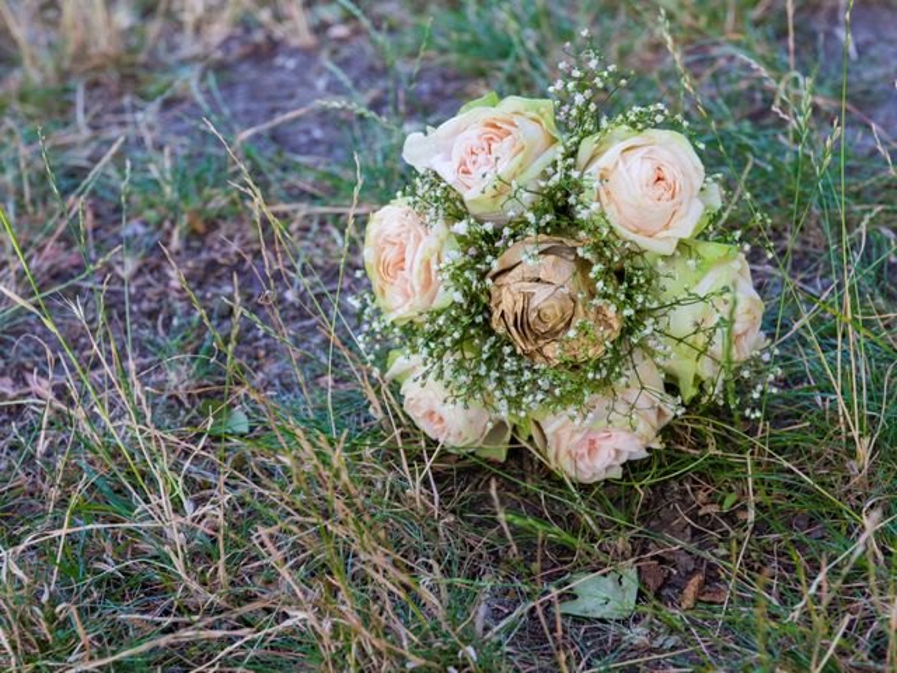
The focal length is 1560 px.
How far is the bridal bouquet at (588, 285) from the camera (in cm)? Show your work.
Edge pixels: (458, 110), (652, 449)
Physical size ≈ 20.7 cm
Size in pixels = √((652 − 458)² + (449 − 110)²) = 391 px
Distance from the camera = focal length × physical size ÷ size in pixels = 1560 × 20.7 ÷ 391 = 82.6 cm
